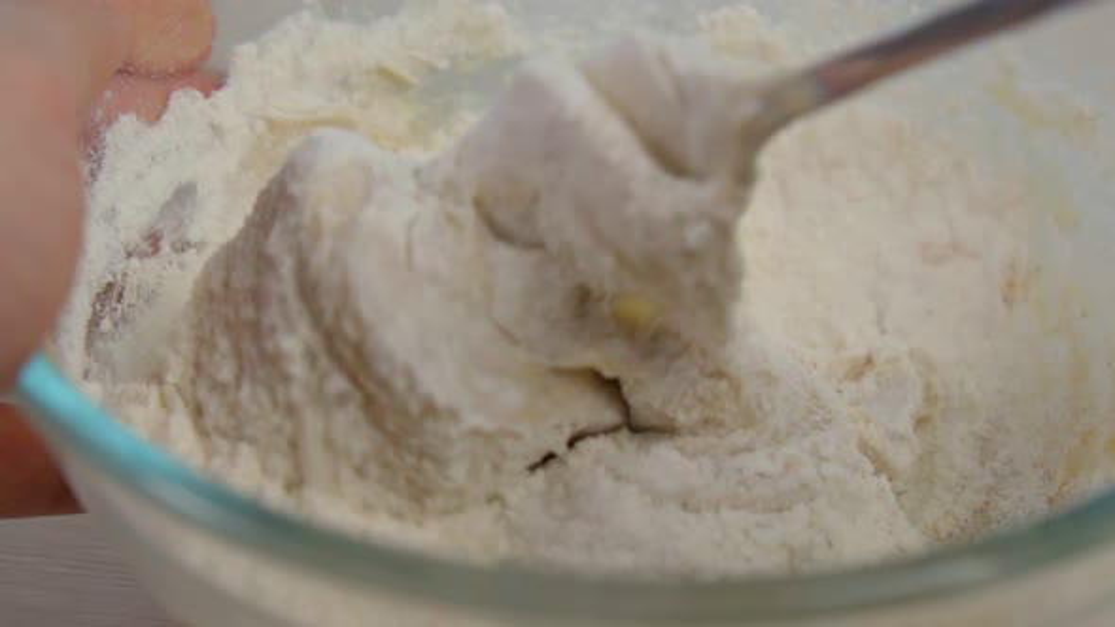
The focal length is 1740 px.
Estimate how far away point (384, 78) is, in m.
0.360
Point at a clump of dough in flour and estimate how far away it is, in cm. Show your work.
Location: (480, 291)
Edges: (191, 410), (747, 178)
Apparent size = sqrt((747 - 191)**2 + (410 - 178)**2) = 602 px
Real size ~ 9.0 cm
Distance = focal length * real size / apparent size = 1740 * 9.0 / 602 = 26.0 cm
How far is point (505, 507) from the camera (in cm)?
26.6
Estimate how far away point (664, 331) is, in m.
0.265
